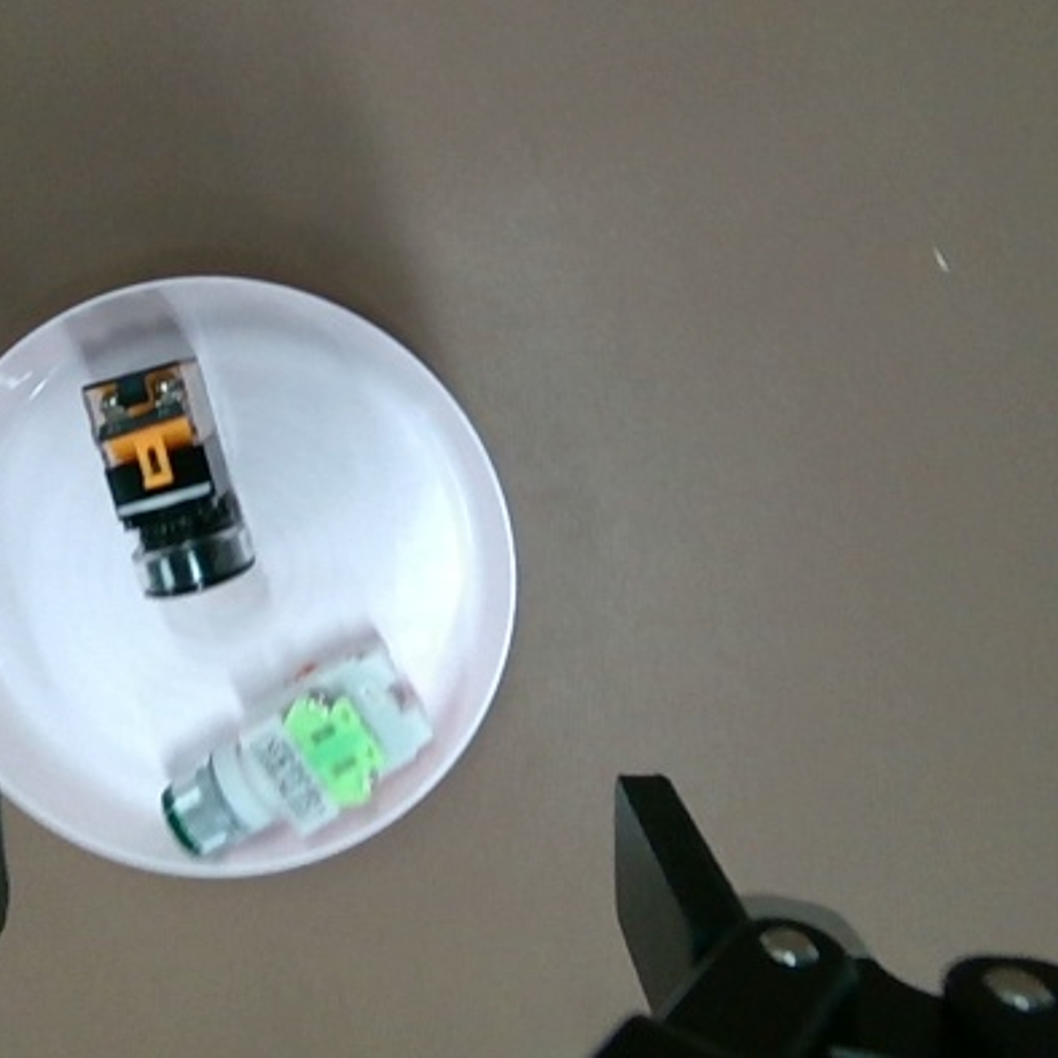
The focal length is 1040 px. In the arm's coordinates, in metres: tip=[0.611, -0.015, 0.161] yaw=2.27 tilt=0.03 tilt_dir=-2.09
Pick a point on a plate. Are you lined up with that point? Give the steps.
Plate: pixel (87, 694)
Where the gripper would land: (343, 564)
Offset right in the image ≈ -0.082 m
Offset up in the image ≈ -0.041 m
Image right, in the arm's axes = (cos(yaw), sin(yaw)) = (cos(2.27), sin(2.27)) = (-0.644, 0.765)
Image up, in the arm's axes = (-sin(yaw), cos(yaw)) = (-0.765, -0.644)
Move = offset right * image right + offset up * image up = -0.082 * (-0.644, 0.765) + (-0.041) * (-0.765, -0.644) = (0.084, -0.036) m
Target = tip + move = (0.611, -0.015) + (0.084, -0.036) = (0.695, -0.051) m
Distance to move = sqrt(0.084^2 + (-0.036)^2) = 0.091 m
Lined up (within 0.02 m)? 0.091 >= 0.02, so no
